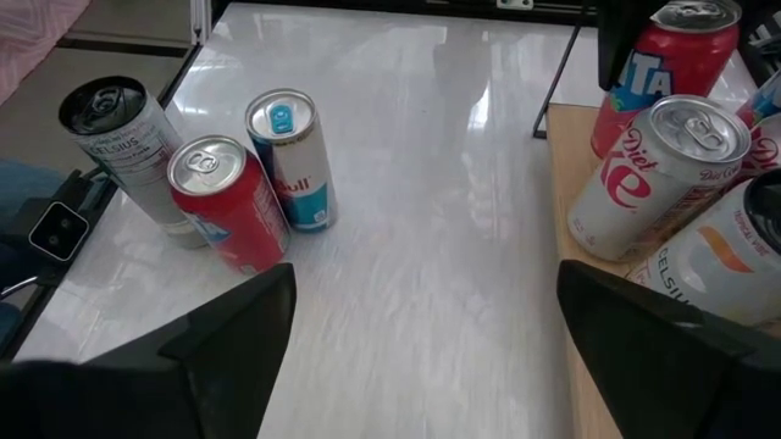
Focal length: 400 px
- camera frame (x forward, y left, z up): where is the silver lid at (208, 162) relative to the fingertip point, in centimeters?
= 16.0, 13.4, 5.7
